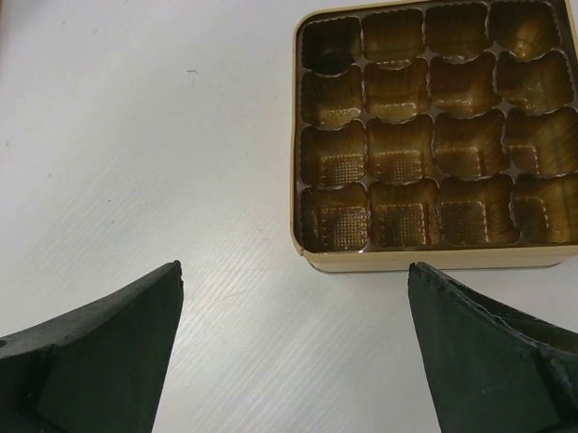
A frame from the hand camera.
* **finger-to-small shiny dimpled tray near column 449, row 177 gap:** 13.6 cm
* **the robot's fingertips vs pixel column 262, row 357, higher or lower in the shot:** higher
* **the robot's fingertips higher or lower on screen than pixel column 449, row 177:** lower
